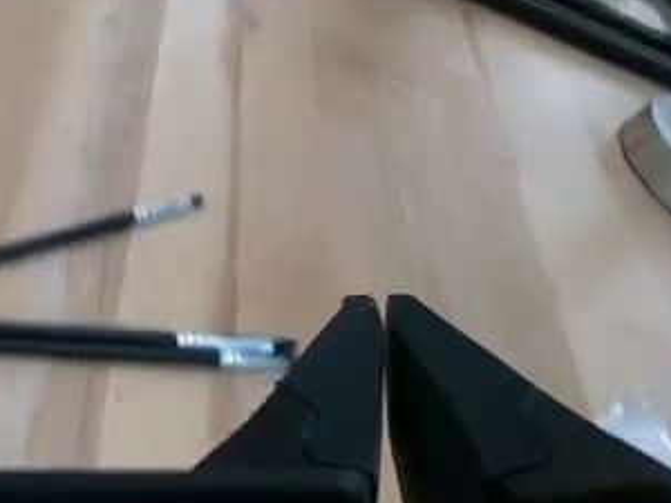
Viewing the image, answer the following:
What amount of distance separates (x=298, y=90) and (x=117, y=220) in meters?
0.155

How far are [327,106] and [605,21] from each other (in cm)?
38.7

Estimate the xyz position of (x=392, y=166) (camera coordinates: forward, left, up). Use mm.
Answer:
(405, -31, 48)

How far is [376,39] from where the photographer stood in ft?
1.583

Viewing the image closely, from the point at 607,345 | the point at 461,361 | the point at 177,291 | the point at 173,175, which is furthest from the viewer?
the point at 607,345

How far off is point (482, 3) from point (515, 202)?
23.8 cm

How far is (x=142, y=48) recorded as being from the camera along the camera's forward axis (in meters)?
0.363

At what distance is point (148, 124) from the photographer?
13.10 inches

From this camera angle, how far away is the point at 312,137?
0.386m

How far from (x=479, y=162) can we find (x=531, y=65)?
0.545 feet

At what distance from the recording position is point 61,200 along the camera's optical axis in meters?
0.284

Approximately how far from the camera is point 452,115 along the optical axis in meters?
0.472

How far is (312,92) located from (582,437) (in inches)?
14.31

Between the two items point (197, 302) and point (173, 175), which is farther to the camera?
point (173, 175)

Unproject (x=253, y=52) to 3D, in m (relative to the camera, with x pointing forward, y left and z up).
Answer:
(0.407, 0.047, 0.114)

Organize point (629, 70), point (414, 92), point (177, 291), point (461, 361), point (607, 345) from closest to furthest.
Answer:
point (461, 361), point (177, 291), point (607, 345), point (414, 92), point (629, 70)

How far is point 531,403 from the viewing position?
2.84 inches

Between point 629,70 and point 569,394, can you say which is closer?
point 569,394

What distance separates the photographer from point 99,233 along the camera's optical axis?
284mm

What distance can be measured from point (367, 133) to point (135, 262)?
6.98 inches

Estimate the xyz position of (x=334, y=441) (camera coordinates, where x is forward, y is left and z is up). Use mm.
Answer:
(64, 0, -16)

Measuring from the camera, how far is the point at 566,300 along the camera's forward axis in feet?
1.341

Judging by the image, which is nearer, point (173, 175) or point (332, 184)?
point (173, 175)
